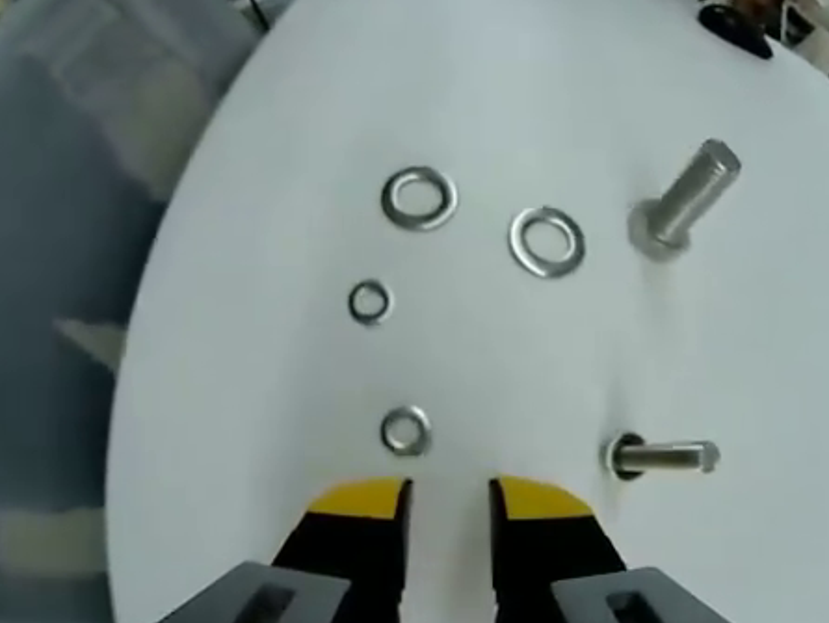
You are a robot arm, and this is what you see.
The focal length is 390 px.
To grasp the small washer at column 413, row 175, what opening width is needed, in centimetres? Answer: 3.5 centimetres.
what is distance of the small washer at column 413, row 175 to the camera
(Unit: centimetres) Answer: 18.3 centimetres.
